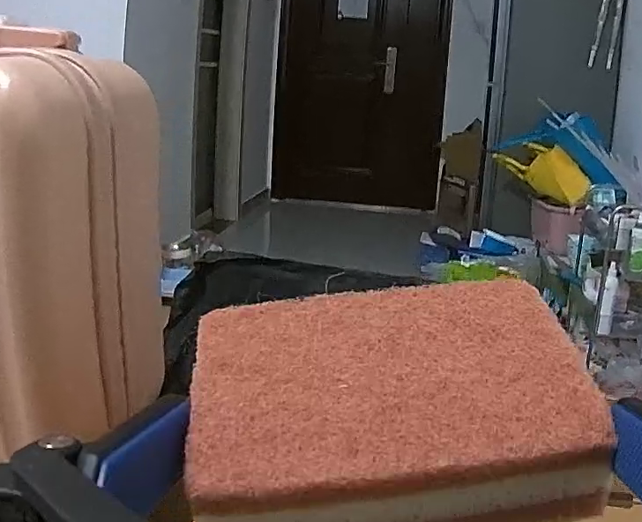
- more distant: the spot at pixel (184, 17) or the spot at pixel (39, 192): the spot at pixel (184, 17)
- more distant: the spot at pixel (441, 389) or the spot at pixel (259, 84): the spot at pixel (259, 84)
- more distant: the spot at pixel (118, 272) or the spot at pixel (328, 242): the spot at pixel (328, 242)
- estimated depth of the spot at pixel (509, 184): 2.65 m
